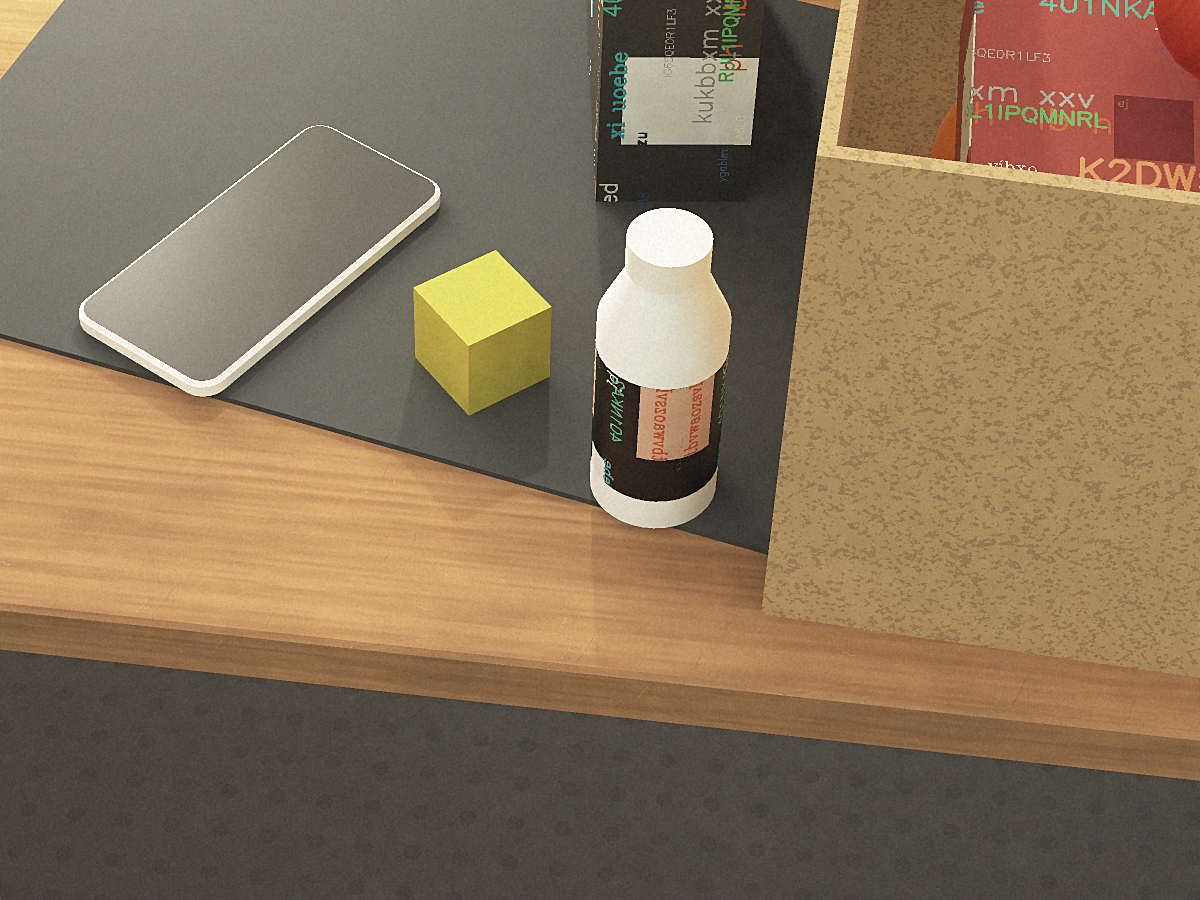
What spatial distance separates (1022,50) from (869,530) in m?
0.203

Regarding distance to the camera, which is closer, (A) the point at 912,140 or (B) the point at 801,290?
(B) the point at 801,290

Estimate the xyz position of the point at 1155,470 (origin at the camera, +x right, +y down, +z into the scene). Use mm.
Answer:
(184, 7, 874)

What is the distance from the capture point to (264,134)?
1.129 meters

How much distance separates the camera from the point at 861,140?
3.734 ft

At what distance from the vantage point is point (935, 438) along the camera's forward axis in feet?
2.887

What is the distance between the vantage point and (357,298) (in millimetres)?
1062

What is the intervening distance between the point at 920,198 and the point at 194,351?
0.341 meters

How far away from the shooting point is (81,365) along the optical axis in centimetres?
103.5

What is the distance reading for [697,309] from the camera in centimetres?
91.5

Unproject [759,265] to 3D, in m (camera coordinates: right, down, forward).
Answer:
(0.066, -0.076, 1.083)

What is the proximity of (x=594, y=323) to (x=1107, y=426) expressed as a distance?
260 mm

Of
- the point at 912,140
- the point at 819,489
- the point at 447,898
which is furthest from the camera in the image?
the point at 447,898

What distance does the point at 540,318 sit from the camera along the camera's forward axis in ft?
3.307

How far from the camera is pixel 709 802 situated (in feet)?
6.019

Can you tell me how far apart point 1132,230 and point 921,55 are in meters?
0.394
